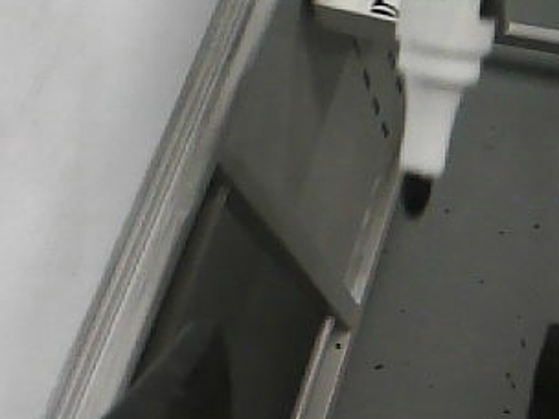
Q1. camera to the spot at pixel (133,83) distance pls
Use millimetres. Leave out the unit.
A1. 274

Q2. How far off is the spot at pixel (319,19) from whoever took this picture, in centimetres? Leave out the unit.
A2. 48.7

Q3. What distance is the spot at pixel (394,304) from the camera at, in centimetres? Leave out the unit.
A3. 110.2

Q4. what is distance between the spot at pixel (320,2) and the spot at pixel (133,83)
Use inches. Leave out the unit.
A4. 8.6

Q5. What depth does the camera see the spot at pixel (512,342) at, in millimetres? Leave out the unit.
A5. 1060

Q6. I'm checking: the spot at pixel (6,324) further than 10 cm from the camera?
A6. Yes.

